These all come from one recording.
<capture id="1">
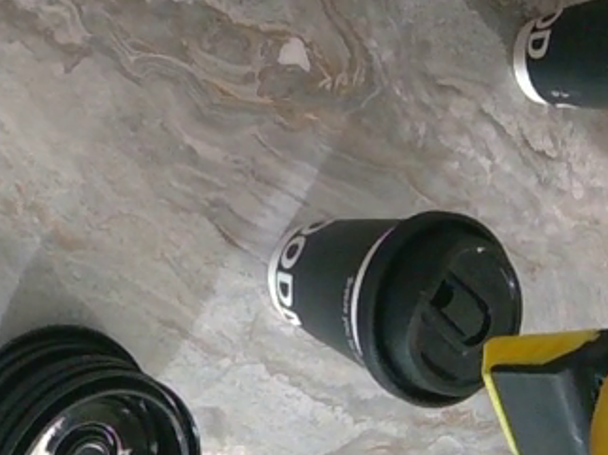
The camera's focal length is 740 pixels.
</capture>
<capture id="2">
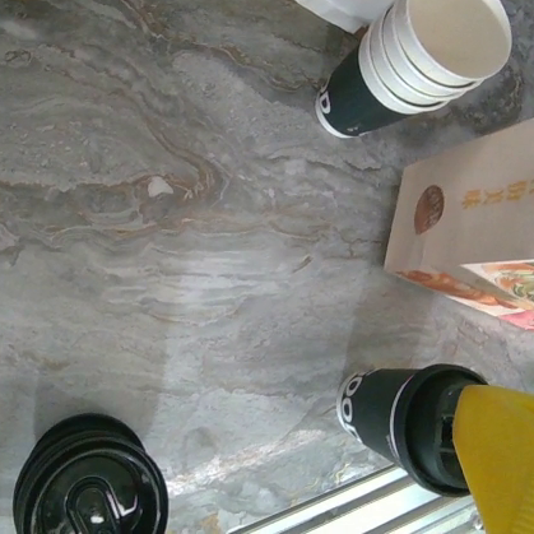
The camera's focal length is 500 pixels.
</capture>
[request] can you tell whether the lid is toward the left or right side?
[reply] Left.
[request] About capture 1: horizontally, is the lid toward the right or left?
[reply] Right.
